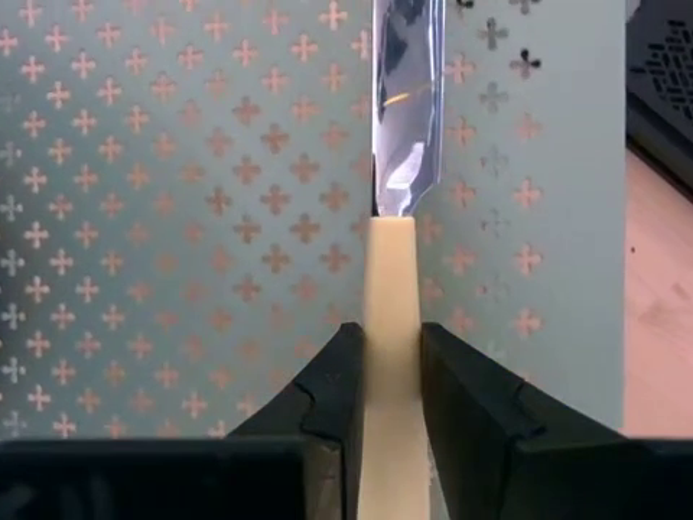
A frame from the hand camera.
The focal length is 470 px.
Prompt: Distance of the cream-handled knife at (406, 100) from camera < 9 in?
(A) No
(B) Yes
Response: B

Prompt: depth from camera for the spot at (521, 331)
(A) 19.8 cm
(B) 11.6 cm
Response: B

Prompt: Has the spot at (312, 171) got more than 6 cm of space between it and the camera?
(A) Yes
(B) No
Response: A

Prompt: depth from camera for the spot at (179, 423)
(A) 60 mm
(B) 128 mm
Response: B

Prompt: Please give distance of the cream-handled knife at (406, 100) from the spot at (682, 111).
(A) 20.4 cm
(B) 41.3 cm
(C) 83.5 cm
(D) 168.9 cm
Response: A

